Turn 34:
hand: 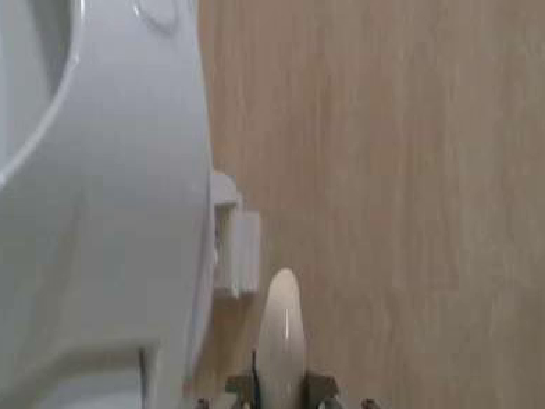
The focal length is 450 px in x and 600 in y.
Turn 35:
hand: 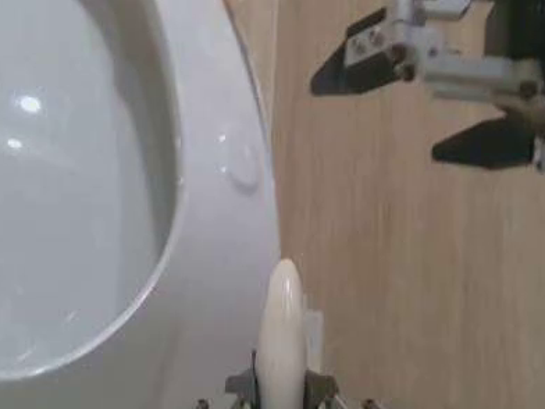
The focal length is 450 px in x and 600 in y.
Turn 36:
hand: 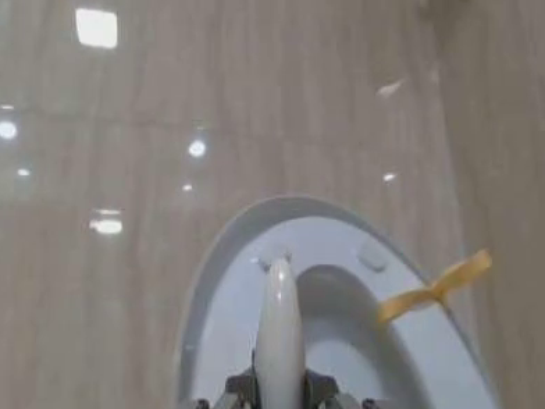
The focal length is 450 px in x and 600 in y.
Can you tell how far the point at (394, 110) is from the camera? About 43.5 inches
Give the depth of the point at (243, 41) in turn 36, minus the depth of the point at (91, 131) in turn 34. 32.4 inches
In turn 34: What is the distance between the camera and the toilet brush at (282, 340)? About 7.0 inches
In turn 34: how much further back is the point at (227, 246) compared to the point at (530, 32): About 7.2 inches
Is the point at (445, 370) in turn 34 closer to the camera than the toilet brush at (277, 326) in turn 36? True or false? False
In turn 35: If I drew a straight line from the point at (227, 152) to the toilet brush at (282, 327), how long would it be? About 6.6 inches
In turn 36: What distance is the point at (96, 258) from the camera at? About 31.1 inches
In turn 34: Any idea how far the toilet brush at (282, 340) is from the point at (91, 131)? About 5.1 inches
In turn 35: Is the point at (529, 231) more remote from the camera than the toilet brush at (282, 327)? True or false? True
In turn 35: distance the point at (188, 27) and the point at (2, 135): About 5.9 inches
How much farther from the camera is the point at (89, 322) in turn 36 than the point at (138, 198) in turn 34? 19.8 inches
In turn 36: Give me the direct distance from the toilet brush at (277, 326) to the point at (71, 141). About 30.9 inches
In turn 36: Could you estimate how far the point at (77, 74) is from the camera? About 36.0 inches
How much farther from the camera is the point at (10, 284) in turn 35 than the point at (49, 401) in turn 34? 2.7 inches
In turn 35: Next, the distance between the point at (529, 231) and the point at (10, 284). About 19.5 inches
